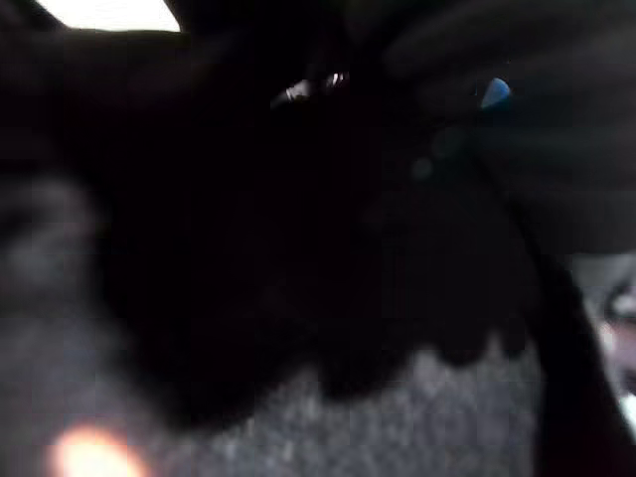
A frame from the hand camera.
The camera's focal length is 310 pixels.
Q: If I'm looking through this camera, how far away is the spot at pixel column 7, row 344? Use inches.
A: Estimated at 1.9 in.
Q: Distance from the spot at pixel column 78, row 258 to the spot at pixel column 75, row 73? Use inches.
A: approx 1.5 in
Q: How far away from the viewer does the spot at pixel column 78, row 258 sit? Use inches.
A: Estimated at 2.1 in.
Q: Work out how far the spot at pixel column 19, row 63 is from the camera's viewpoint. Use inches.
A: Close to 2.4 in.
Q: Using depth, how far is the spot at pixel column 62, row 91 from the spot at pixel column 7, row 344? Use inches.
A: It's about 1.9 in.
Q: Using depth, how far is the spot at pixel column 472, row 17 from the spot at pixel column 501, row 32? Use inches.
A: Straight line: 0.3 in.
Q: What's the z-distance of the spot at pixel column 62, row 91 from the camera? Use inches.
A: It's roughly 2.4 in from the lens.
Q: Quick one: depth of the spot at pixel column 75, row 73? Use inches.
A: 2.4 in.
